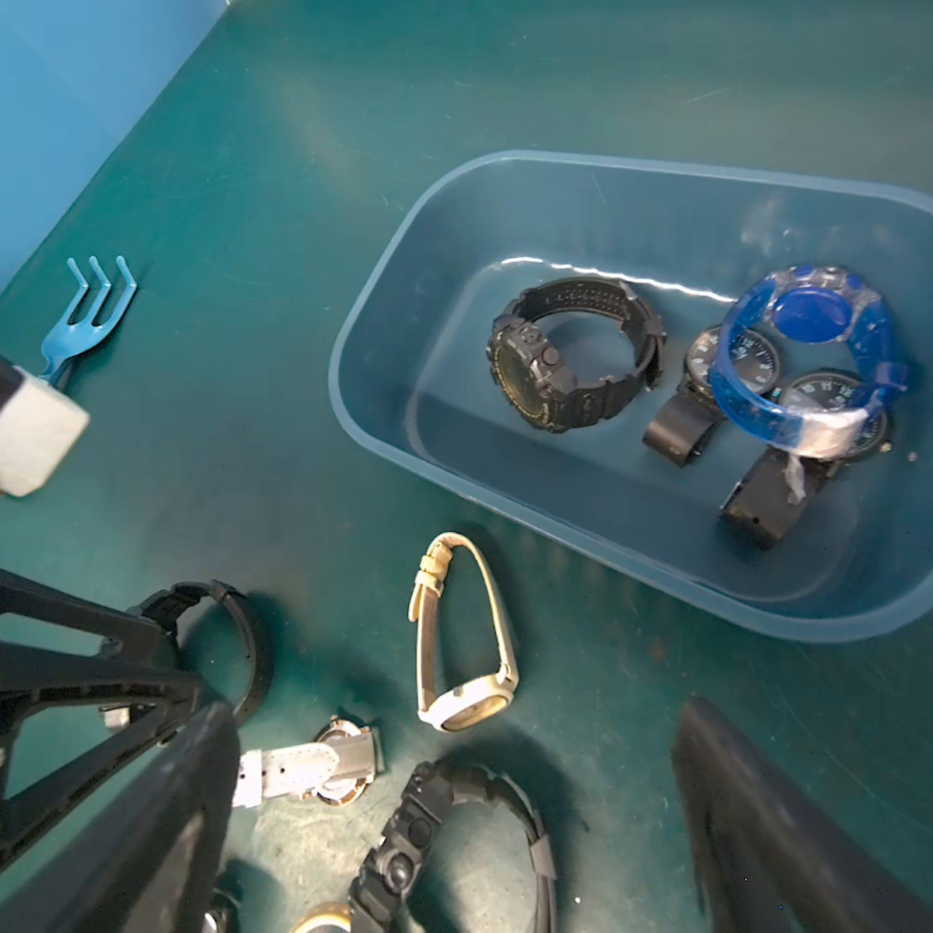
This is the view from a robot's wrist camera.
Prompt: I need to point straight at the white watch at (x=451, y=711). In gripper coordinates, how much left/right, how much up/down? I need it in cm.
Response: Right: 0.4 centimeters; down: 9.2 centimeters.

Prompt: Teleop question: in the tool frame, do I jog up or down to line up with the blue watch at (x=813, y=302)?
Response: Up.

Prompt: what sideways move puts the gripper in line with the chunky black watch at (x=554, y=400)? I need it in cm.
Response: Right: 5.1 centimeters.

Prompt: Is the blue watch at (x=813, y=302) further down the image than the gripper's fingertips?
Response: No.

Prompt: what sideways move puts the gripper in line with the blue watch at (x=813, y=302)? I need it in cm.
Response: Right: 16.0 centimeters.

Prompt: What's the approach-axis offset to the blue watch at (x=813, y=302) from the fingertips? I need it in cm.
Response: ~16.8 centimeters.

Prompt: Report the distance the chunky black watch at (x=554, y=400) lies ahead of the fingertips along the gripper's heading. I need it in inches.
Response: ~6.4 inches.

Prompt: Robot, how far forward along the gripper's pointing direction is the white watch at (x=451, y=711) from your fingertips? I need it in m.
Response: ~0.081 meters.

